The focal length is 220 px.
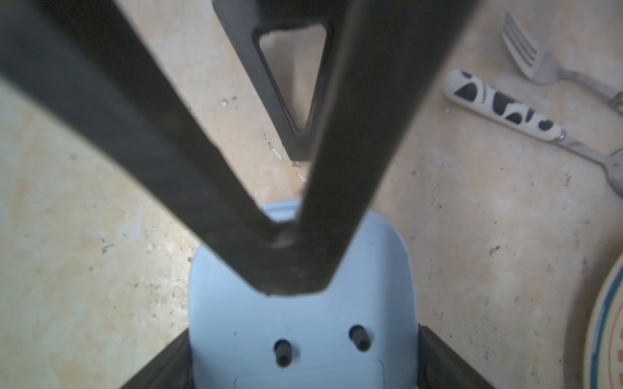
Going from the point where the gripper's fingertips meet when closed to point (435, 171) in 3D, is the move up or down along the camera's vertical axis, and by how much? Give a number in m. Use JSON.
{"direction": "up", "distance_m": 0.071}

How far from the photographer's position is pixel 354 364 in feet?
0.27

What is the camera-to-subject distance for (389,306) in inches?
3.33

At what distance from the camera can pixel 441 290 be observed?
13.5 centimetres

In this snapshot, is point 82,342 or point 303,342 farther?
point 82,342

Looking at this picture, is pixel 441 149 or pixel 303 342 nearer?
pixel 303 342

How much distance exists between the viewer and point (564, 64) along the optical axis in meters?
0.14

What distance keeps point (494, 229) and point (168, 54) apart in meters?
0.23

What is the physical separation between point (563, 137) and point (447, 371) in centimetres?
16.8

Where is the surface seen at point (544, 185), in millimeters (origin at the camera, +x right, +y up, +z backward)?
(154, 13, -141)

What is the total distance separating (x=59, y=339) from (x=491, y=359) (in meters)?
0.26

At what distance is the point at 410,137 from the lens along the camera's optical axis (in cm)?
13.7

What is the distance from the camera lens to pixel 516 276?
13.8 centimetres

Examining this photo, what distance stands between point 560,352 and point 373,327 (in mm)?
153

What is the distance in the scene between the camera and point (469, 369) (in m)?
0.06

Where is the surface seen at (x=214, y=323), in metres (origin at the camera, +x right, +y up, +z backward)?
(-0.034, -0.040, -0.079)

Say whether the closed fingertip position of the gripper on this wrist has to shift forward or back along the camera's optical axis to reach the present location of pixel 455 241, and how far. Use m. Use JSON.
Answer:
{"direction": "forward", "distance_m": 0.041}

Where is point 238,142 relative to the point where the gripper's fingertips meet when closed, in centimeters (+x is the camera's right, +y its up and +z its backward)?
(-4.2, 8.7, -3.6)

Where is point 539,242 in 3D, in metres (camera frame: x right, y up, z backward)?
(0.150, -0.021, -0.140)

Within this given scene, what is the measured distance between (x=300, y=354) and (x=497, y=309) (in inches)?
5.31

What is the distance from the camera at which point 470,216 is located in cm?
13.8

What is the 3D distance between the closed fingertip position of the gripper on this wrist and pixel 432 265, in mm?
88

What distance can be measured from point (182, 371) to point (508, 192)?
191mm

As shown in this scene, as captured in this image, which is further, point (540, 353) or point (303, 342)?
point (540, 353)

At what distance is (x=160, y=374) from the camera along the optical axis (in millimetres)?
61
